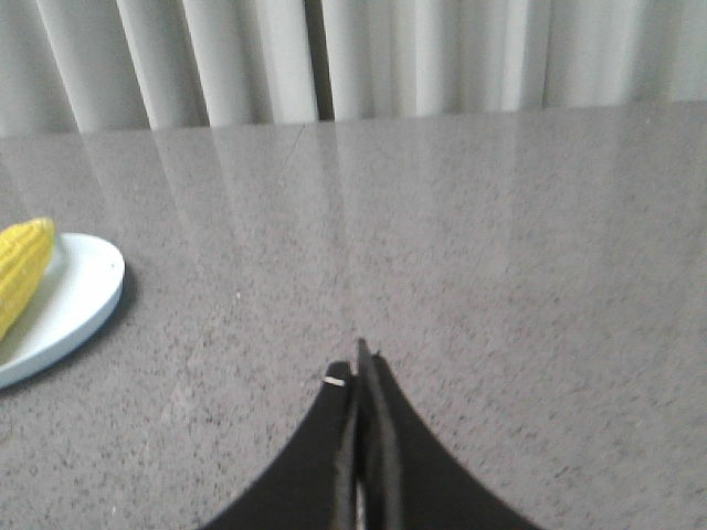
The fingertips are 14.1 cm off the work surface.
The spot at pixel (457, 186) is 0.0 cm above the work surface.
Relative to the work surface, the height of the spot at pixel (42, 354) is 1.7 cm.
